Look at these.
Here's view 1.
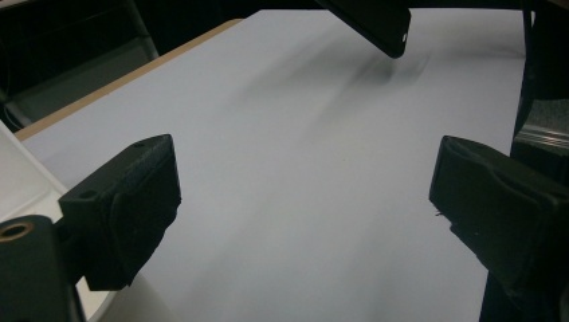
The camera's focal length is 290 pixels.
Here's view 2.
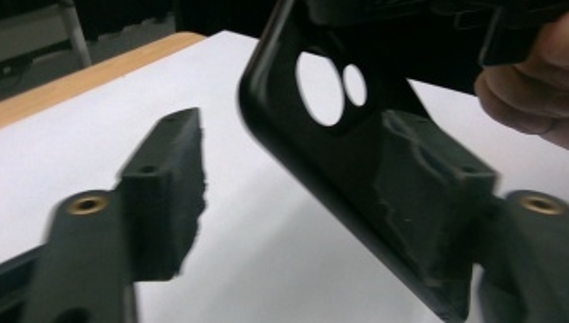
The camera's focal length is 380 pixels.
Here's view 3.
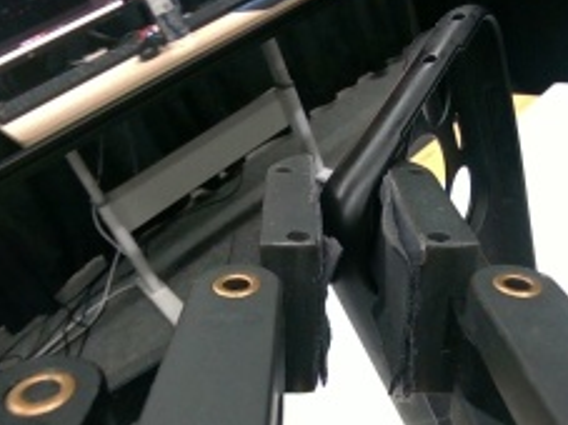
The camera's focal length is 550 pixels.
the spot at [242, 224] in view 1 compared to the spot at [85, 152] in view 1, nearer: The spot at [242, 224] in view 1
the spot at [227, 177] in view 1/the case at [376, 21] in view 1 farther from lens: The case at [376, 21] in view 1
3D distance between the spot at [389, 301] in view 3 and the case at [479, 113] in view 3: 81 mm
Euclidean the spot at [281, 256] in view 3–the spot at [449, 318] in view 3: 29 mm
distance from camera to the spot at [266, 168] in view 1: 260 mm
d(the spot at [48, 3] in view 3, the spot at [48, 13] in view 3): 26 mm
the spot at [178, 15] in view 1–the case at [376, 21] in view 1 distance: 2375 mm
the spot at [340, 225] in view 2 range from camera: 285 mm
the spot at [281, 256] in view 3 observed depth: 86 mm
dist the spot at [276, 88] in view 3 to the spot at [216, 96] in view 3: 388 mm
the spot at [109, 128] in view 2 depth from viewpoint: 373 mm
